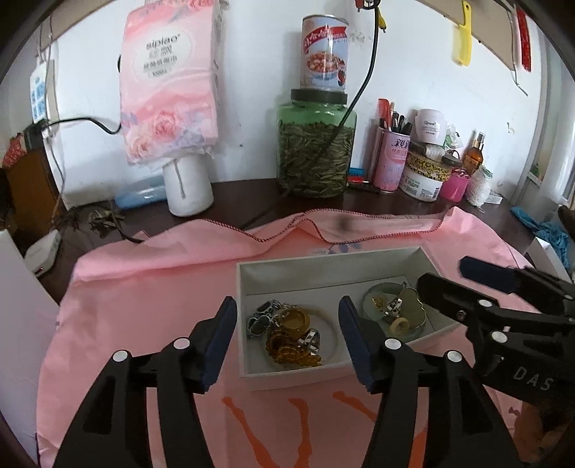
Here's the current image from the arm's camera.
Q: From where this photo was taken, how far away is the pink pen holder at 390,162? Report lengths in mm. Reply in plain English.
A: The camera is 351 millimetres from the pink pen holder at 390,162.
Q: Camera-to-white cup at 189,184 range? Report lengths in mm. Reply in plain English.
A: The white cup at 189,184 sits about 280 millimetres away.
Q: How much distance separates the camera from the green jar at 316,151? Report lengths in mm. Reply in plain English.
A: Roughly 296 millimetres from the viewpoint.
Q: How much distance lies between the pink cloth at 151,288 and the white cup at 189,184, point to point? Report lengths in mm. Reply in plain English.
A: About 153 millimetres.
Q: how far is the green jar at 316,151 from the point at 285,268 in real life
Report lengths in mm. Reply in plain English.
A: Best guess: 192 millimetres.
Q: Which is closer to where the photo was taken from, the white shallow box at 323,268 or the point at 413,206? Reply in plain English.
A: The white shallow box at 323,268, it seems.
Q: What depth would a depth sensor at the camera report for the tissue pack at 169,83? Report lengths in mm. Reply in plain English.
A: 182 millimetres, roughly.
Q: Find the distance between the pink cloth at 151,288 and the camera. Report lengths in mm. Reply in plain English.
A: Looks like 203 millimetres.
